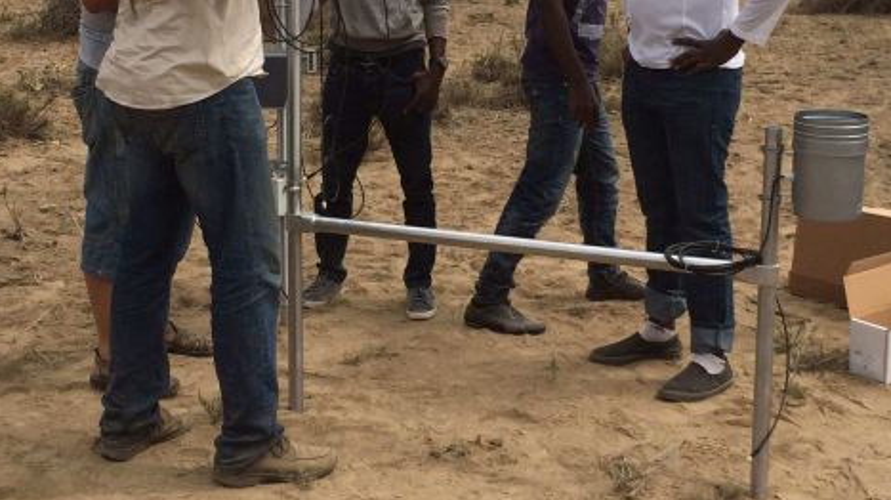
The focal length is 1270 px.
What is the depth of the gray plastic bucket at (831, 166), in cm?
296.3
